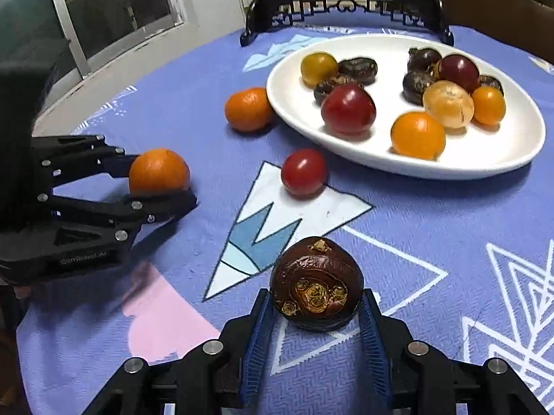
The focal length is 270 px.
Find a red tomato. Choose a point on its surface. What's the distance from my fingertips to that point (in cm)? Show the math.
Where the fingertips would meet: at (319, 302), depth ≈ 12.9 cm
Red tomato: at (304, 174), depth ≈ 16.1 cm
Forward = object depth − fingertip depth = 16.1 − 12.9 = 3.2 cm
Right of the fingertips ≈ -0.9 cm
Down from the fingertips ≈ -6.8 cm
Total distance = √(forward² + right² + down²) = √(3.2² + (-0.9)² + (-6.8)²) = 7.6 cm
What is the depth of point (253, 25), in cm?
40.9
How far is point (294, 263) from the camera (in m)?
0.114
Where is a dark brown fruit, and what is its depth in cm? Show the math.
Position in the image: (316, 280)
Edges: (279, 257), (353, 313)
Size in the image = √((353 − 279)² + (313 − 257)²) = 93 px
Actual size ≈ 4.2 cm
Distance = focal length × actual size ÷ size in the image = 270 × 4.2 ÷ 93 = 12.2 cm
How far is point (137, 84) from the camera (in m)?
0.369
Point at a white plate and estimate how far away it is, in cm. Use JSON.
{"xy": [479, 154], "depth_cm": 17.9}
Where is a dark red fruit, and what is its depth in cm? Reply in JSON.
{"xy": [348, 110], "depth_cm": 17.1}
